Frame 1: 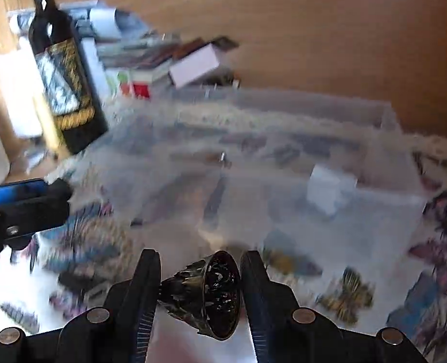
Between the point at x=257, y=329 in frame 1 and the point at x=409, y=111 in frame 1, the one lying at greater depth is the point at x=409, y=111 in frame 1.
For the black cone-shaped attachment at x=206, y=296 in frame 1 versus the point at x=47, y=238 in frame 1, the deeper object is the point at x=47, y=238 in frame 1.
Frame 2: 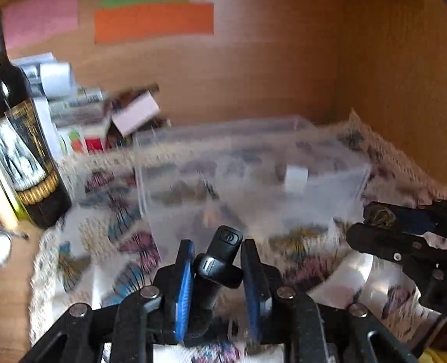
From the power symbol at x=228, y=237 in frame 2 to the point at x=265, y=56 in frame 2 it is 0.424 meters.
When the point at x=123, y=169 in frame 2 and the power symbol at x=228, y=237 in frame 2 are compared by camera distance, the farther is the point at x=123, y=169 in frame 2.
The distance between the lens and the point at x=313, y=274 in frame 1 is 0.204 meters.
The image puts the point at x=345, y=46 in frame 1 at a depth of 0.368 meters.
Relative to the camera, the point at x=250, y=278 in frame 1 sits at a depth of 0.097 meters.
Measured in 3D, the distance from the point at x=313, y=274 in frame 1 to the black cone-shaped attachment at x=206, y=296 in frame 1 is 0.122 meters.
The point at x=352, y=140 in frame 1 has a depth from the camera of 0.353 meters.
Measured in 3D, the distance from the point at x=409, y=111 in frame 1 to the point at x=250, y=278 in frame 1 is 0.418 meters.
